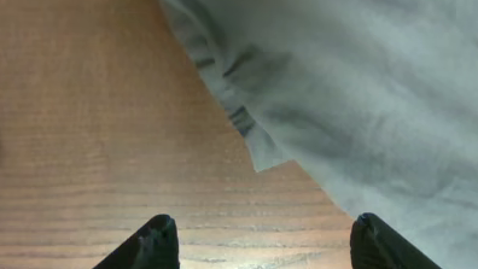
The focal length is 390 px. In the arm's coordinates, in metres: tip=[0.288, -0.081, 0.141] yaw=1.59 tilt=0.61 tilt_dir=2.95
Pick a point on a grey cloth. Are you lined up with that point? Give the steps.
Grey cloth: at (420, 28)
Going straight down, the gripper lands at: (228, 184)
Error right in the picture ≈ 0.126 m
Error up in the picture ≈ 0.104 m
Picture right, in the arm's axes = (cos(yaw), sin(yaw)) = (cos(1.59), sin(1.59)) = (-0.019, 1.000)
Picture up, in the arm's axes = (-sin(yaw), cos(yaw)) = (-1.000, -0.019)
Move = error right · picture right + error up · picture up = 0.126 · (-0.019, 1.000) + 0.104 · (-1.000, -0.019) = (-0.106, 0.124) m
New position = tip + move = (0.288, -0.081) + (-0.106, 0.124) = (0.182, 0.043) m
Distance to move = √((-0.106)² + 0.124²) = 0.163 m
Lined up (within 0.02 m)? 0.163 ≥ 0.02, so no
